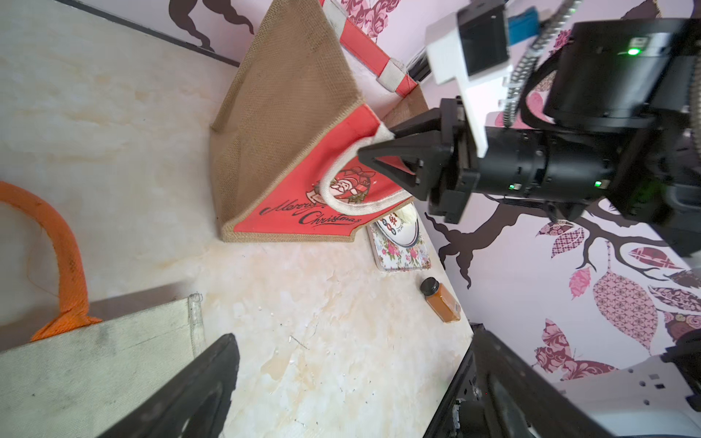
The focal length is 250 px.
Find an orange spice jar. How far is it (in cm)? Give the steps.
Position in the image: (439, 298)
Edges: (424, 280), (457, 320)
Span in pixels = sqrt((457 - 424)^2 + (320 - 280)^2) = 52 px
Actual span: about 11.7 cm
Depth = focal length * actual span / span in pixels = 250 * 11.7 / 52 = 56.2 cm
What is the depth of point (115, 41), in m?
0.33
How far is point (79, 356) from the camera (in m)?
0.18
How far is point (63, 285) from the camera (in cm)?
18.8
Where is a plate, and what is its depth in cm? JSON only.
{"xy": [400, 231], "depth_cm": 62.2}
